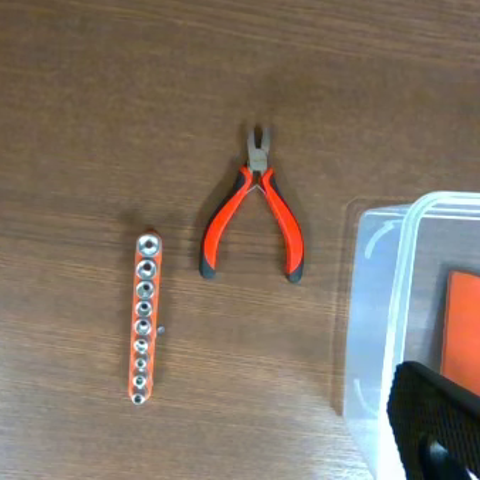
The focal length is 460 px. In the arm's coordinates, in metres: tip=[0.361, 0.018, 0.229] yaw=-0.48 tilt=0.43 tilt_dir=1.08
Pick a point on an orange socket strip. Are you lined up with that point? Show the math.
Orange socket strip: at (148, 254)
Going straight down, the gripper lands at: (186, 263)
Offset right in the picture ≈ -0.027 m
Offset up in the picture ≈ 0.008 m
Picture right, in the arm's axes = (cos(yaw), sin(yaw)) = (cos(-0.48), sin(-0.48)) = (0.887, -0.462)
Picture up, in the arm's axes = (-sin(yaw), cos(yaw)) = (0.462, 0.887)
Move = offset right · picture right + offset up · picture up = -0.027 · (0.887, -0.462) + 0.008 · (0.462, 0.887) = (-0.020, 0.020) m
Goal = tip + move = (0.361, 0.018) + (-0.020, 0.020) = (0.341, 0.038) m
Distance to move = √((-0.020)² + 0.020²) = 0.028 m
Lined up (within 0.02 m)? 0.028 ≥ 0.02, so no
